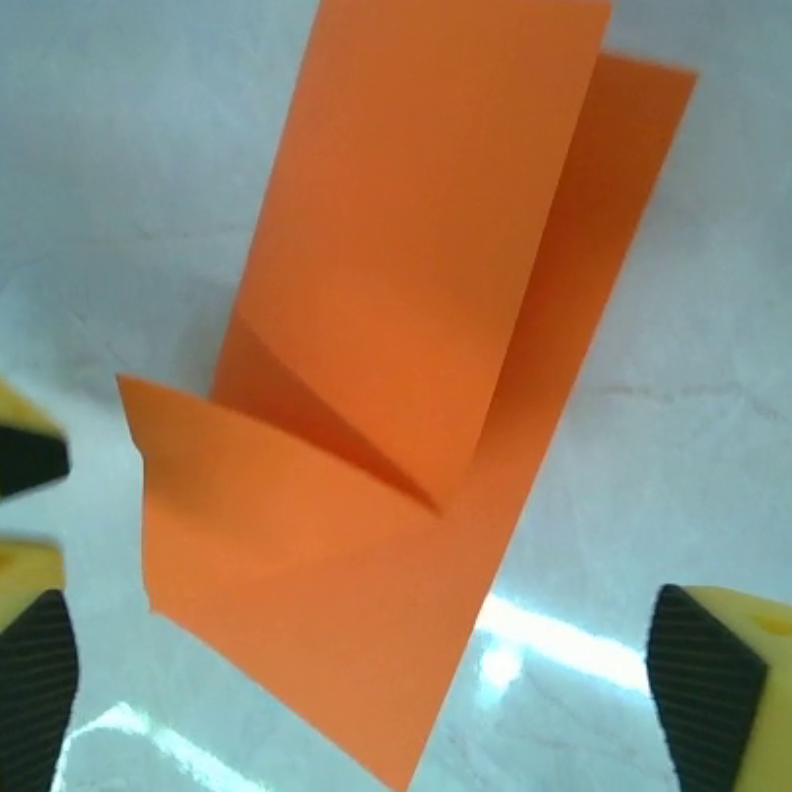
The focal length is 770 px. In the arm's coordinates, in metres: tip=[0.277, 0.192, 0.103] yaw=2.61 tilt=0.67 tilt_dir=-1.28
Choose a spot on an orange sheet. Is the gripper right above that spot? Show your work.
Orange sheet: at (468, 162)
Spot straight below the gripper: (568, 481)
Error right in the image ≈ -0.016 m
Error up in the image ≈ 0.070 m
Image right, in the arm's axes = (cos(yaw), sin(yaw)) = (cos(2.61), sin(2.61)) = (-0.862, 0.507)
Image up, in the arm's axes = (-sin(yaw), cos(yaw)) = (-0.507, -0.862)
Move = error right · image right + error up · image up = -0.016 · (-0.862, 0.507) + 0.070 · (-0.507, -0.862) = (-0.022, -0.068) m
New position = tip + move = (0.277, 0.192) + (-0.022, -0.068) = (0.255, 0.124) m
Distance to move = √((-0.022)² + (-0.068)²) = 0.071 m
Lined up (within 0.02 m)? 0.071 ≥ 0.02, so no
